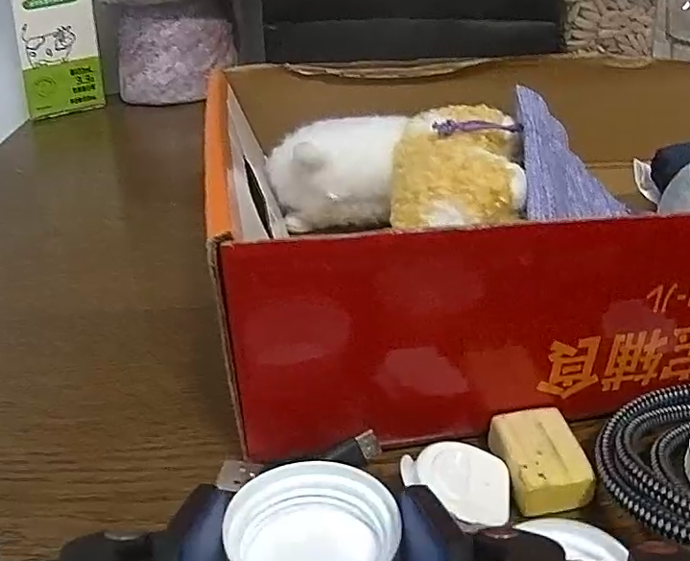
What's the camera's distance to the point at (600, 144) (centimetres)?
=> 41.1 centimetres or so.
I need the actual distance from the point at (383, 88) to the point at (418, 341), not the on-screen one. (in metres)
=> Around 0.229 metres, point to point.
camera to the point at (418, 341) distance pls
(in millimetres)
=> That's 185 millimetres.
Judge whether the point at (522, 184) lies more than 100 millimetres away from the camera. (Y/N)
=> Y
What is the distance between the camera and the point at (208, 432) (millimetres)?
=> About 218 millimetres.
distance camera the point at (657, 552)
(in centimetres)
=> 9.1 centimetres from the camera.
